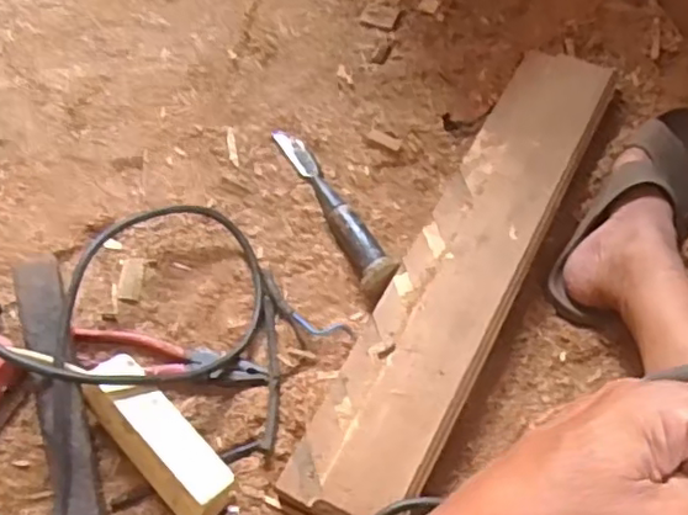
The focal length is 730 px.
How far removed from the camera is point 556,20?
3.216ft

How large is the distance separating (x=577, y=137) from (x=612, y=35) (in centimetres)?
20.8

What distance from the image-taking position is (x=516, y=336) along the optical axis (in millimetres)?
761

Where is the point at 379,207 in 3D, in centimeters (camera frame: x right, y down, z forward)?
(4.0, -5.8, 84.7)

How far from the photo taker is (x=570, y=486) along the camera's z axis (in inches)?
8.89

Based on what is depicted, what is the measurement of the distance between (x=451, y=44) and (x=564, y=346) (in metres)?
0.450

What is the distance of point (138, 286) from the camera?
757 millimetres

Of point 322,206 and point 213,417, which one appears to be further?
point 322,206

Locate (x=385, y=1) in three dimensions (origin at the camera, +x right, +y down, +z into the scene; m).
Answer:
(0.057, -0.354, 1.016)

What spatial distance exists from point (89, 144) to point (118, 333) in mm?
252

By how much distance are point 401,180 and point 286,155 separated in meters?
0.137

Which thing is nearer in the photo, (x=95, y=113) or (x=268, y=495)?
(x=268, y=495)

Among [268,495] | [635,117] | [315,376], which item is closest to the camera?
[268,495]

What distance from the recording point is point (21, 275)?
0.703 m

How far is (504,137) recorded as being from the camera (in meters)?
0.840

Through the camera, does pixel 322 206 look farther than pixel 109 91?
No

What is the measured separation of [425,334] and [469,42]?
0.474 m

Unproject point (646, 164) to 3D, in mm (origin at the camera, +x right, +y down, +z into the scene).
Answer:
(322, -99, 782)

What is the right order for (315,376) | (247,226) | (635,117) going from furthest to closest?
(635,117) → (247,226) → (315,376)

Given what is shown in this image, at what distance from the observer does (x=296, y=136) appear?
0.869m

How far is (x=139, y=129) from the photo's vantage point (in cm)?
88.2

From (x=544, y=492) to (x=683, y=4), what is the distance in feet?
2.811

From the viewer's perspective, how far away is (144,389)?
25.51 inches
